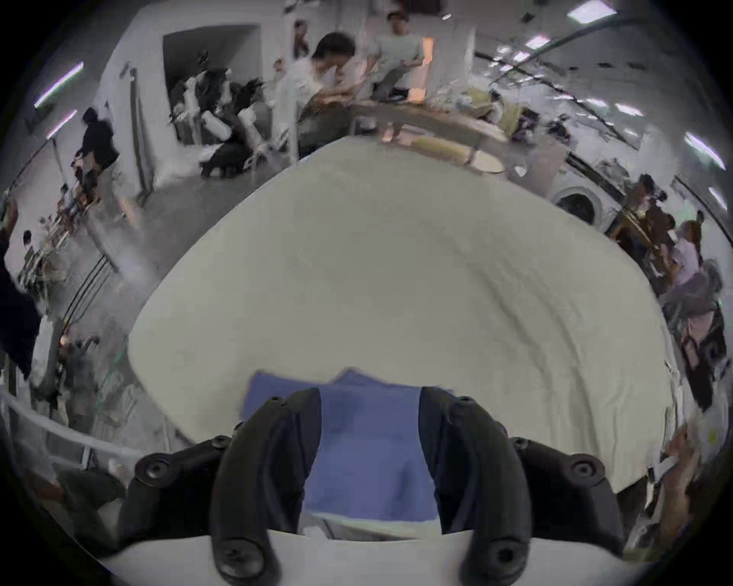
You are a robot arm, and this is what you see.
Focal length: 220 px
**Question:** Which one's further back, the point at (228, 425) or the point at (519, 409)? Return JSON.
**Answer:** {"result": "point at (519, 409)"}

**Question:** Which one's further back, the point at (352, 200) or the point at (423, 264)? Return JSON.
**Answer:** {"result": "point at (352, 200)"}

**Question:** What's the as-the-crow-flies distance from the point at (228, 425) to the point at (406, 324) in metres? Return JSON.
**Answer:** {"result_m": 0.277}

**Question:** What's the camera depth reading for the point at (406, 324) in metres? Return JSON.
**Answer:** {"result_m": 0.305}

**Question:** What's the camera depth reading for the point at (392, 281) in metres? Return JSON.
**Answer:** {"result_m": 0.349}

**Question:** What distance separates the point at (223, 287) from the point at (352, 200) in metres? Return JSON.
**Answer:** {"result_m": 0.342}

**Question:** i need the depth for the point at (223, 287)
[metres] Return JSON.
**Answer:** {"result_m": 0.316}

